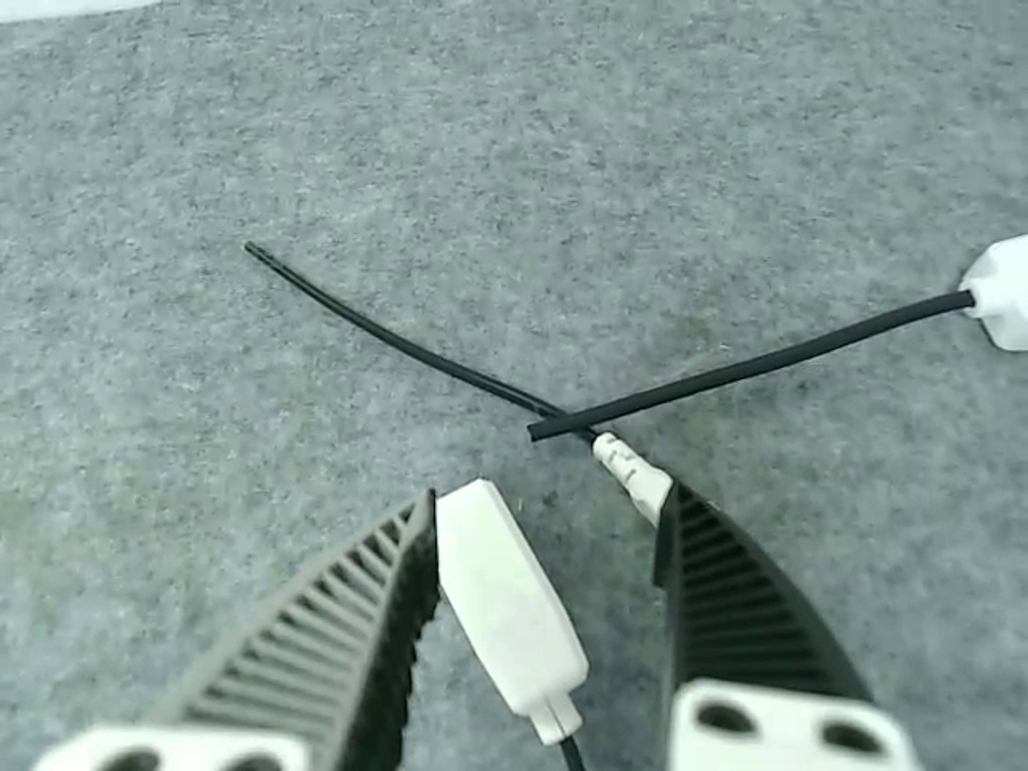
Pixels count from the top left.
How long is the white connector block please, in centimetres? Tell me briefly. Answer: Estimated 5.7 centimeters.
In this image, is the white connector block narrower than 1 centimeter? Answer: No.
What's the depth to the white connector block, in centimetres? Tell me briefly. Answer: 15.7 centimeters from the camera.
